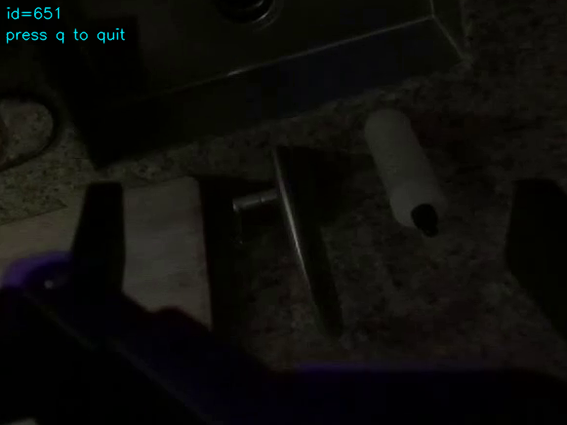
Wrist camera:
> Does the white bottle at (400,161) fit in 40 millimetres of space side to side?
no
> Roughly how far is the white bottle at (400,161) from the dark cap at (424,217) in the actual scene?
Just about 91 millimetres.
